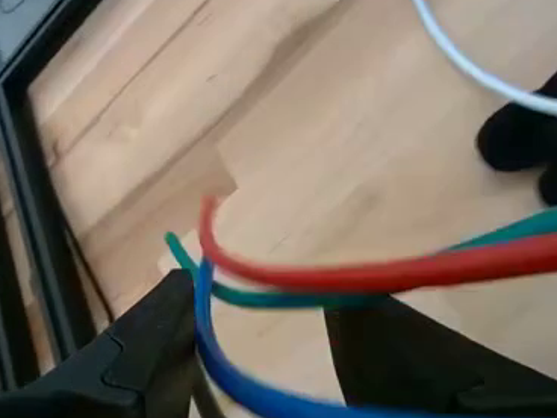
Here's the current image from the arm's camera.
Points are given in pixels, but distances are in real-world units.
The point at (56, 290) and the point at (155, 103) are 13.3 cm apart.
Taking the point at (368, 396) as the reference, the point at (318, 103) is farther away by 17.3 cm.
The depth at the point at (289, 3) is 28.6 cm.
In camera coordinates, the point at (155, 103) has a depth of 31.5 cm.
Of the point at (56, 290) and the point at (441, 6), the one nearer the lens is the point at (441, 6).
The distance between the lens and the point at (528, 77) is 21.5 cm.
